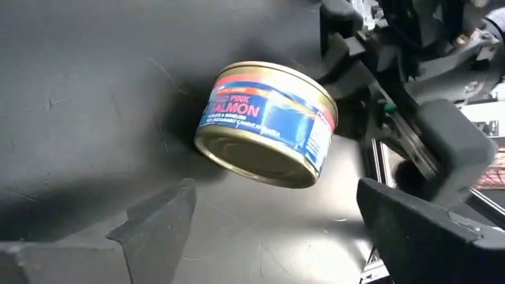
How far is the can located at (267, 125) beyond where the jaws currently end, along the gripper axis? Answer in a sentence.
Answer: In the gripper's forward direction, the gap from the tips to the can located at (267, 125) measures 2.8 cm.
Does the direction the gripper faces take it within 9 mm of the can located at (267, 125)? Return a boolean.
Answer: False
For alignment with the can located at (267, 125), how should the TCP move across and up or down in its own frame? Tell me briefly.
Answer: You'd move 0.4 cm to the left and 2.1 cm up.
